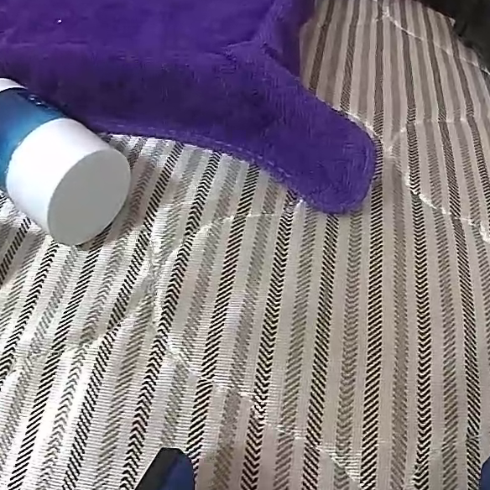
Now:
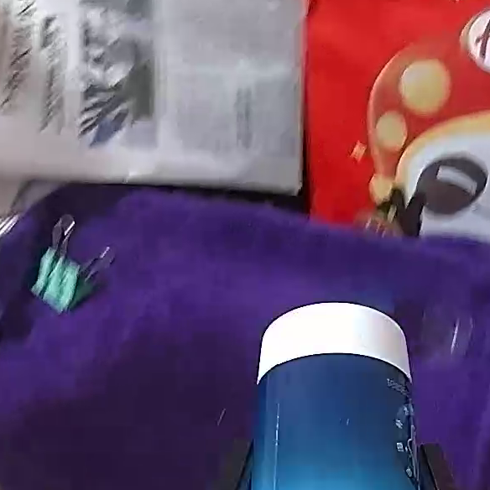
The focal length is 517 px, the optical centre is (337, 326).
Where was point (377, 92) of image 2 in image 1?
out of view
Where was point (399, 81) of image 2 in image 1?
out of view
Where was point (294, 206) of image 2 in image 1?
out of view
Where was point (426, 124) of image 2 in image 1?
out of view
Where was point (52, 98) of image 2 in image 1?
out of view
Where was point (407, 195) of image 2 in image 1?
out of view
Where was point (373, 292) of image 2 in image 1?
out of view
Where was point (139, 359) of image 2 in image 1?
out of view
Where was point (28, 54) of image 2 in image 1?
out of view
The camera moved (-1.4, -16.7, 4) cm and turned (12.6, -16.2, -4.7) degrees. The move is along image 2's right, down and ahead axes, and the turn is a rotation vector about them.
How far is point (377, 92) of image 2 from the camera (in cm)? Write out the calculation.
Same point in image 1: out of view, so can't triangulate
Depth ≈ 24.7 cm
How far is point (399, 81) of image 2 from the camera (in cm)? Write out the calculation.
Same point in image 1: out of view, so can't triangulate
Depth ≈ 23.8 cm
